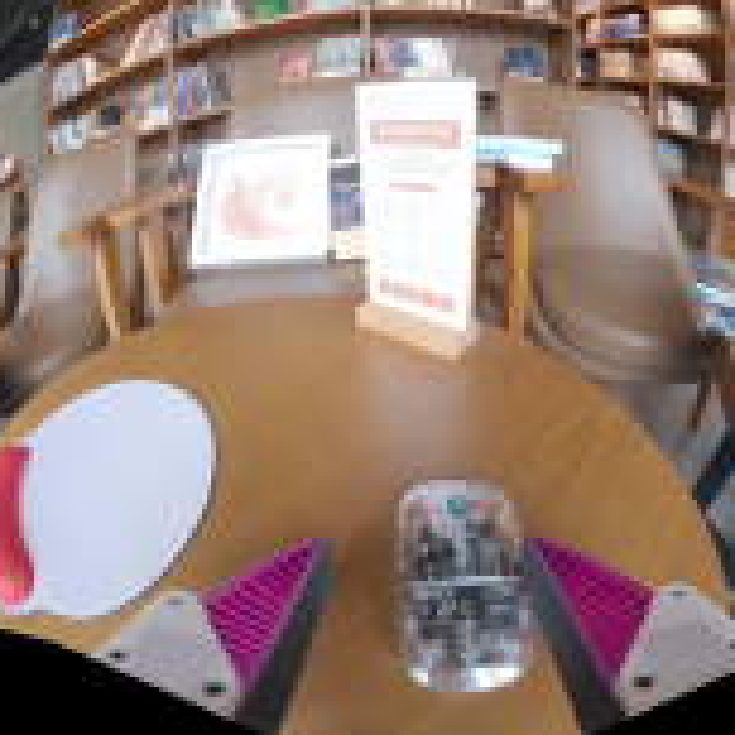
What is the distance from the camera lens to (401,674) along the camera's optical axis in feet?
0.489

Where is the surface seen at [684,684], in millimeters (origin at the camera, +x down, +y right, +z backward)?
(63, 59, -44)

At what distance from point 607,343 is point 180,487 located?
0.585 meters

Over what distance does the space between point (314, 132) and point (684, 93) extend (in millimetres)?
2717

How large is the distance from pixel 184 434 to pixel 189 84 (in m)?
1.909

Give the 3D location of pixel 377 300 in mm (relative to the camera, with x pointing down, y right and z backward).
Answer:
(-63, 8, -388)

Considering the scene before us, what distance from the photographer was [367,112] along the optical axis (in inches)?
11.43

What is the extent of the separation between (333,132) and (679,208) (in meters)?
2.543

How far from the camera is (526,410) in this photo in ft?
0.928

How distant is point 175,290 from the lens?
0.855 meters

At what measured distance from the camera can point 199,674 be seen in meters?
0.066

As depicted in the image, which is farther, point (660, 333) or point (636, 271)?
point (636, 271)

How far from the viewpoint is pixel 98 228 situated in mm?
633

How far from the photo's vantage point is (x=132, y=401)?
326 millimetres

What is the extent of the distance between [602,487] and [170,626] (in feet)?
0.781

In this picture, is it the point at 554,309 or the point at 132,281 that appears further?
the point at 132,281

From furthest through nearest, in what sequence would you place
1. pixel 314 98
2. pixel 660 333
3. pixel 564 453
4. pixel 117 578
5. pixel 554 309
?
1. pixel 314 98
2. pixel 554 309
3. pixel 660 333
4. pixel 564 453
5. pixel 117 578

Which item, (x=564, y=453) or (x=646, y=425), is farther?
(x=646, y=425)

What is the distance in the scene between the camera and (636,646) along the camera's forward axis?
0.064 meters

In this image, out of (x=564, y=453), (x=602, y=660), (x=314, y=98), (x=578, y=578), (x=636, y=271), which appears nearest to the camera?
(x=602, y=660)

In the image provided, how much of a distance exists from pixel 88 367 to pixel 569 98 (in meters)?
1.096

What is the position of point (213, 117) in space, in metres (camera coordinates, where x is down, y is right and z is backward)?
(-1.262, -0.830, -1.754)

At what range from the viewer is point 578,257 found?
2.609 ft
